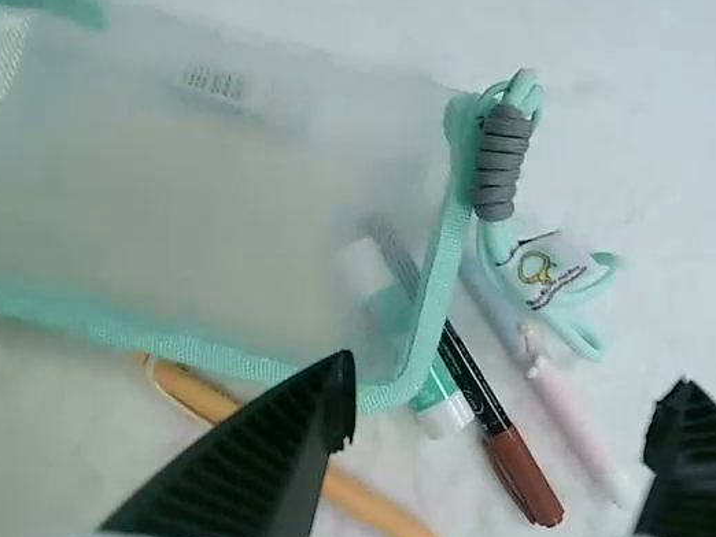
closer: point [709, 66] or the green-and-white stick near [445, 406]: green-and-white stick near [445, 406]
depth at the pale pink pen near [567, 421] (mm): 241
point [43, 228] camera depth (mm): 243
range to the teal strap near [578, 332] (mm): 242
the brown marker near [498, 436] z distance from camera (mm): 233
the orange pen near [377, 514] distance to camera (mm): 229
